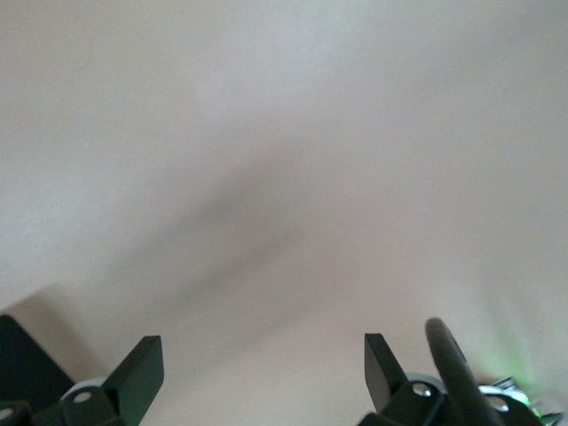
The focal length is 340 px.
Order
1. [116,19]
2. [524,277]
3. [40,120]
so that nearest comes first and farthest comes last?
[116,19] → [40,120] → [524,277]

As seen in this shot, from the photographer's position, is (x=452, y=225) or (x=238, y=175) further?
(x=452, y=225)

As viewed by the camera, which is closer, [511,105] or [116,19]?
[116,19]

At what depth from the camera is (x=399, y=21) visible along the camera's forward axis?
15.93 inches

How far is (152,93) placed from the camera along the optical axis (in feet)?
1.38

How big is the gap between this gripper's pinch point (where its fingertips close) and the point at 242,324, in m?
0.39

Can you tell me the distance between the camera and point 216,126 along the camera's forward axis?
435 millimetres

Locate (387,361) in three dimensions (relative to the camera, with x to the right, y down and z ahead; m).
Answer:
(0.036, 0.053, 0.122)

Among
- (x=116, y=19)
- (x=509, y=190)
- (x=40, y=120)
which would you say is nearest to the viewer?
(x=116, y=19)

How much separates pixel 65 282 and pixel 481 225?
0.61 meters

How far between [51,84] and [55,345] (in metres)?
0.39

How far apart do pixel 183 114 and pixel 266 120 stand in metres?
0.10

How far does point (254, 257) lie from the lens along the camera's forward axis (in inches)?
19.60

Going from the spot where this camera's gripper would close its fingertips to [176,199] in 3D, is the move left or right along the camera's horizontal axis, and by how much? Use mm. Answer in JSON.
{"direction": "left", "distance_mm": 138}

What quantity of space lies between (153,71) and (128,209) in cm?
18.2

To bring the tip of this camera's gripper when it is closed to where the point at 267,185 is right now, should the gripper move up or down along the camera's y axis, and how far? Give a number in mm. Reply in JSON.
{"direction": "up", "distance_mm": 98}

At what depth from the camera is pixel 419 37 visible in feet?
1.35

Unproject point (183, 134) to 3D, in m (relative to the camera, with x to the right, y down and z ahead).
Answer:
(-0.131, -0.102, 0.437)

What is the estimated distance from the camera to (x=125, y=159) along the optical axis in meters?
0.44

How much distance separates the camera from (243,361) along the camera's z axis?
558mm

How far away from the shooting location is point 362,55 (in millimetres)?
415

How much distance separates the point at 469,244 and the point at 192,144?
422 mm

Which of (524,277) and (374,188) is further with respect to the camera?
(524,277)

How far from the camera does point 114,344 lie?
0.54 metres

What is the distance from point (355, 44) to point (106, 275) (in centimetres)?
46.1

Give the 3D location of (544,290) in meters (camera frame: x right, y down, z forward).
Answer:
(0.411, 0.122, 0.542)

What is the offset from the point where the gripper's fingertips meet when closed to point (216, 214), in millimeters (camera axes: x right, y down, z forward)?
(-84, -60, 310)
